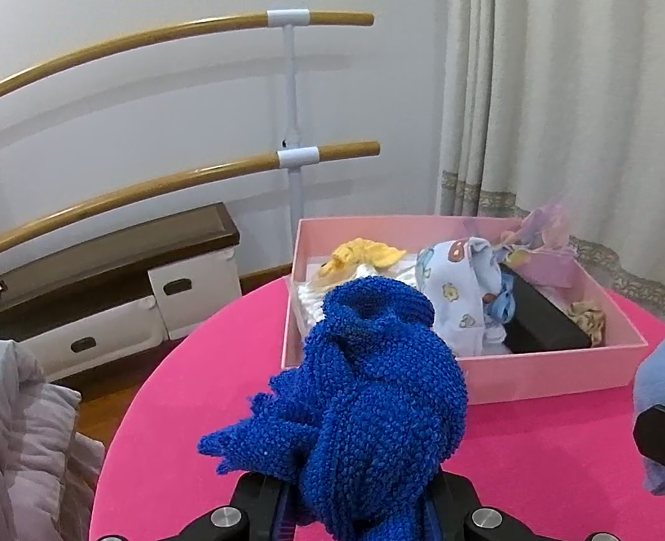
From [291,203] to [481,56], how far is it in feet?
2.881

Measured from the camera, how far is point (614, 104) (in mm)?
879

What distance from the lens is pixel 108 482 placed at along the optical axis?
0.228 metres

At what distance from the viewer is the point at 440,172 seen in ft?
6.033

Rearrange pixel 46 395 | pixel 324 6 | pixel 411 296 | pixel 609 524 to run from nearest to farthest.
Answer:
pixel 411 296
pixel 609 524
pixel 46 395
pixel 324 6

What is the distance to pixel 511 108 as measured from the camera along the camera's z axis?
1283 mm

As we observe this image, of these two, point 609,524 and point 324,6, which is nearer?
point 609,524

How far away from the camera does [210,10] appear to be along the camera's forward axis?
118.4cm

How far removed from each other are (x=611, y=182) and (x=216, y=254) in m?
1.263

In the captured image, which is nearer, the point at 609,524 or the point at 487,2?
the point at 609,524

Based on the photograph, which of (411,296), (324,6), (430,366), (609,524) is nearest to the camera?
(430,366)

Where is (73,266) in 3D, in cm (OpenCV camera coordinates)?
(-89.4, -5.0, 119.8)

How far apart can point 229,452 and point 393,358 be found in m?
0.043

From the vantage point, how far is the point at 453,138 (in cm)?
163.2

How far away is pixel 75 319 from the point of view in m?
1.147

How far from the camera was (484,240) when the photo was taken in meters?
0.311

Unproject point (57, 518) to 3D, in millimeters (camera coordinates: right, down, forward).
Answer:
(-452, 365, 443)

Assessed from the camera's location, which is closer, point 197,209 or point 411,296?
point 411,296

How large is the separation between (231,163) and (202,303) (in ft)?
1.602

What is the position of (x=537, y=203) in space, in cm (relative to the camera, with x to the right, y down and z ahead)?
(70.7, -25.9, 128.2)

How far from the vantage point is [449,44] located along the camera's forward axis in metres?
1.443

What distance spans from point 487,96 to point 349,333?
1519mm

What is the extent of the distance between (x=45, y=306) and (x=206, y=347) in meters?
1.122
